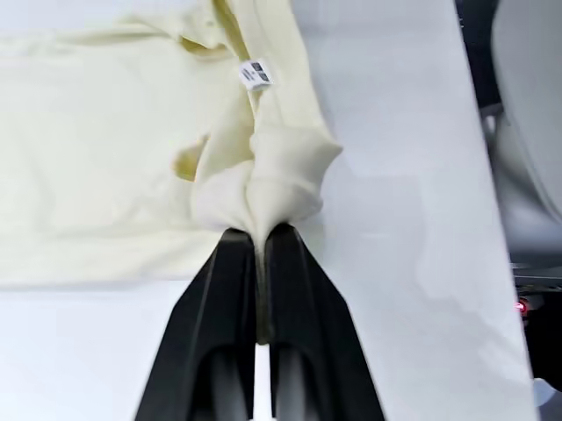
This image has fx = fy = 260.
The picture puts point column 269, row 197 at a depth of 8 centimetres.
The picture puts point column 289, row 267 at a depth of 7 centimetres.
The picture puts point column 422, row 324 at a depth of 16 centimetres.
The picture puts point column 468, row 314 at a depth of 16 centimetres.
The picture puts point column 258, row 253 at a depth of 8 centimetres.
